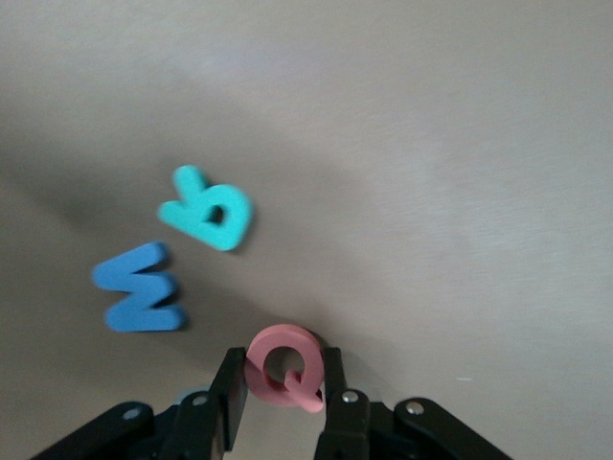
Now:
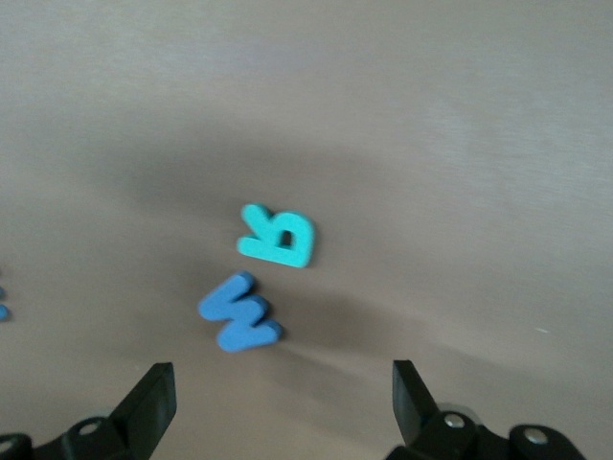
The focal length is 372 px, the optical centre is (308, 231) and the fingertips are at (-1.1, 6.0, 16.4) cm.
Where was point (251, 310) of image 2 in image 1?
[155, 288]
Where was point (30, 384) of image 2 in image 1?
out of view
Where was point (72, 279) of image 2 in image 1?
out of view
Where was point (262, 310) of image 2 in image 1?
[168, 291]
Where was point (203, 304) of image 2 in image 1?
[99, 268]
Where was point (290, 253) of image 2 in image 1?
[217, 232]
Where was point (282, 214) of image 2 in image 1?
[221, 186]
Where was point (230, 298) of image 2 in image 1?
[133, 269]
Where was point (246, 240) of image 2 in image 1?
[171, 205]
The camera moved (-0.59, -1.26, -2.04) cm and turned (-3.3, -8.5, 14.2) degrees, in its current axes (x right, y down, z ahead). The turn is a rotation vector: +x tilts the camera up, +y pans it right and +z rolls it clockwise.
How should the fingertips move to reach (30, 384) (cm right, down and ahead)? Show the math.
Match in image 1: out of view, so can't triangulate
Depth by eye ≈ 22.6 cm
Right of the camera ≈ -17.1 cm
Down from the camera ≈ 9.4 cm
From the fingertips = (right, down, depth) - fingertips = (-17.1, 9.4, 22.6) - (-1.1, 6.0, 16.4) = (-16.0, 3.4, 6.2) cm
Is that point where the fingertips would close? no
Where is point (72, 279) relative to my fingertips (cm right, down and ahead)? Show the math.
Match in image 1: out of view, so can't triangulate
Depth by eye ≈ 20.6 cm
Right of the camera ≈ -13.3 cm
Down from the camera ≈ 2.7 cm
From the fingertips = (right, down, depth) - fingertips = (-13.3, 2.7, 20.6) - (-1.1, 6.0, 16.4) = (-12.2, -3.3, 4.2) cm
Is that point where the fingertips would close? no
